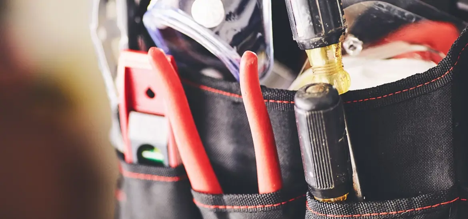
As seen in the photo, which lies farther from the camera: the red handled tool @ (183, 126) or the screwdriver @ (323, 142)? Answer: That would be the red handled tool.
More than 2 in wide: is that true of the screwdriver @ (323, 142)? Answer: No.
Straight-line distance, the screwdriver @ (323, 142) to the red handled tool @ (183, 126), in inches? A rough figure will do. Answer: My estimate is 4 in.
